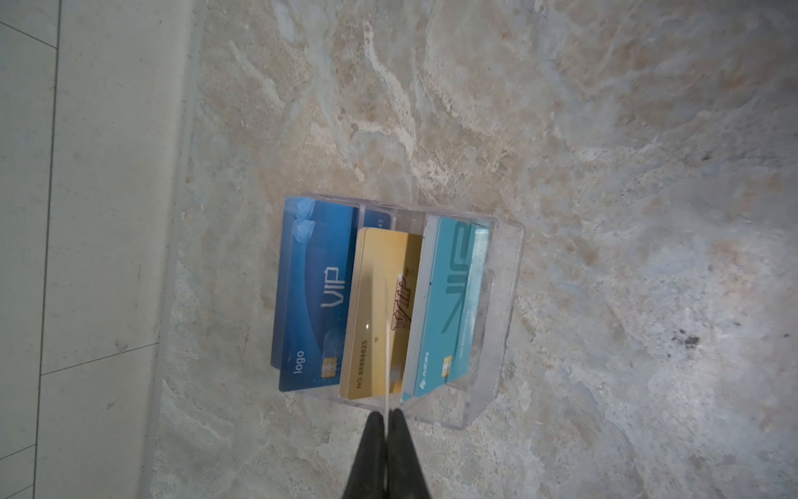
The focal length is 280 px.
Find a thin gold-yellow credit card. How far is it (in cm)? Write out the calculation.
Pixel: (389, 250)
Edges: (368, 396), (391, 230)
Size in the image = √((391 - 368)² + (396 - 230)²) = 168 px
Real size ≈ 8.4 cm
Depth = focal length · real size / size in the image = 280 · 8.4 / 168 = 14.0 cm
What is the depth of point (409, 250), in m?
0.152
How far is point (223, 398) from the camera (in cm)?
26.0
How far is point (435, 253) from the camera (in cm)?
13.2
